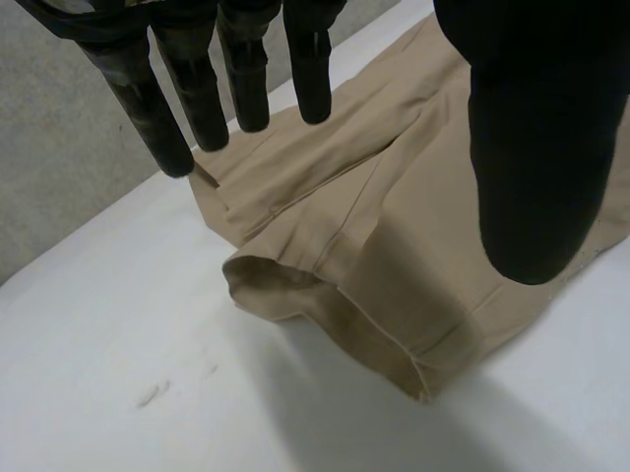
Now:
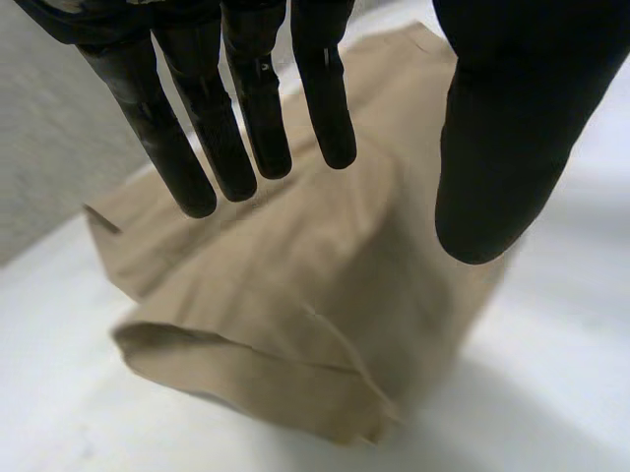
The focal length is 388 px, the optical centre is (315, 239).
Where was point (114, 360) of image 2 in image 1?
[222, 294]
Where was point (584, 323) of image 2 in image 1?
out of view
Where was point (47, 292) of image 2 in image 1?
[150, 233]
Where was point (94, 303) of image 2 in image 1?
[196, 245]
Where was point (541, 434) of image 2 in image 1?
out of view
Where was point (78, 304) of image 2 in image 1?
[180, 245]
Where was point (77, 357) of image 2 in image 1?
[187, 290]
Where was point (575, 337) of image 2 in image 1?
out of view
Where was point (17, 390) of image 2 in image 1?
[138, 313]
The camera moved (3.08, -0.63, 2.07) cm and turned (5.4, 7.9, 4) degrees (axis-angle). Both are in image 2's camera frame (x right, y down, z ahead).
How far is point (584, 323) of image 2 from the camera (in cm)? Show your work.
Match in image 1: out of view, so can't triangulate
Estimated depth ≈ 15.6 cm
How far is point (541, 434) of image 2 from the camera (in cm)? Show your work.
Match in image 1: out of view, so can't triangulate
Estimated depth ≈ 13.3 cm
